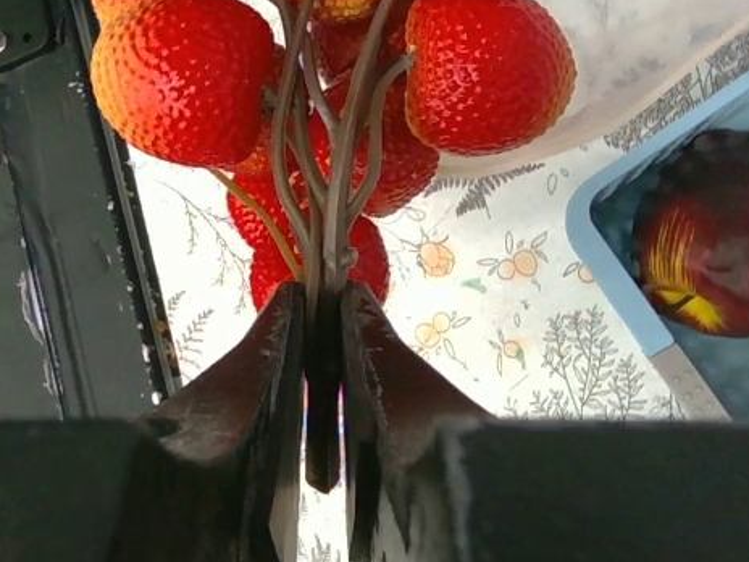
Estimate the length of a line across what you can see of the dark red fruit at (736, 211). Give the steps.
Actual size ~ 8.4 cm
Endpoints: (736, 130), (736, 336)
Apparent size = 336 - 130 = 206 px
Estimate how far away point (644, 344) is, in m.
0.251
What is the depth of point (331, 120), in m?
0.149
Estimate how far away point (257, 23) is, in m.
0.151
